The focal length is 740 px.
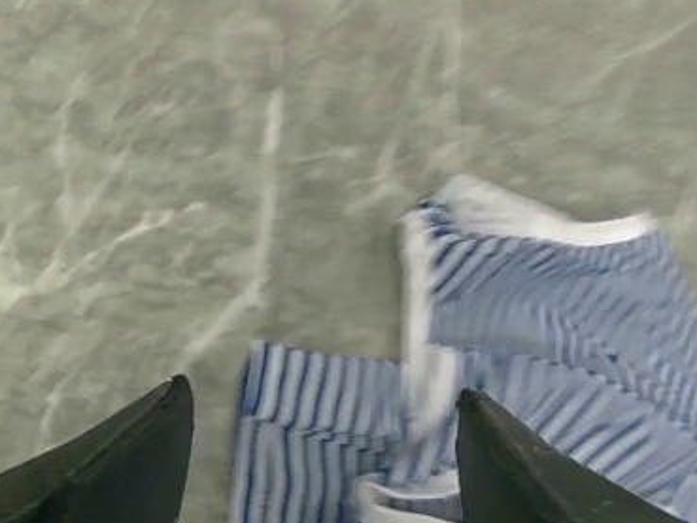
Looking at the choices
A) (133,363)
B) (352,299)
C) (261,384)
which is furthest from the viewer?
(352,299)

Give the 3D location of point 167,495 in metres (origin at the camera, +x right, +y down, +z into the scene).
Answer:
(-0.032, 0.041, 0.128)

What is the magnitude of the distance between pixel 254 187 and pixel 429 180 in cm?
9.5

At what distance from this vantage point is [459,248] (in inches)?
14.73

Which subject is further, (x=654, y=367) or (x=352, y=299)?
(x=654, y=367)

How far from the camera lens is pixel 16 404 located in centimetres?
29.1

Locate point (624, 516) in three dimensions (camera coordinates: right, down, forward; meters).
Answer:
(0.032, 0.029, 0.083)

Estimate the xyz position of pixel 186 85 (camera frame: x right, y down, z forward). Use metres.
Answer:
(-0.072, -0.077, 0.333)

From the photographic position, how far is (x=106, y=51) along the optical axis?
32.0cm

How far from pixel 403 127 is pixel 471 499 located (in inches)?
10.77

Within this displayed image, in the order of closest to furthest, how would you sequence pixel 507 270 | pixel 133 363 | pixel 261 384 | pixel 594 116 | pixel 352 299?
pixel 133 363
pixel 261 384
pixel 352 299
pixel 507 270
pixel 594 116

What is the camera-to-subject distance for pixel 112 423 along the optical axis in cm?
11.4

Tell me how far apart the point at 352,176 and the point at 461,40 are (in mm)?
102

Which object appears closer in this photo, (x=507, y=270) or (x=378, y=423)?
(x=378, y=423)

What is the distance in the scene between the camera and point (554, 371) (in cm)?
38.1

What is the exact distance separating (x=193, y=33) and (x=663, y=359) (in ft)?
0.990

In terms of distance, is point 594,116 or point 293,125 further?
point 594,116

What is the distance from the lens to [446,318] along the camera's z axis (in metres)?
0.373

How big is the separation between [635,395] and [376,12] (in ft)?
0.786

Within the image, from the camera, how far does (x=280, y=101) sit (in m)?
0.352

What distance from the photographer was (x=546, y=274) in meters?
0.394

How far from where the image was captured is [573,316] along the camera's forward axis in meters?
0.398

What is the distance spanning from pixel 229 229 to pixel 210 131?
1.76 inches
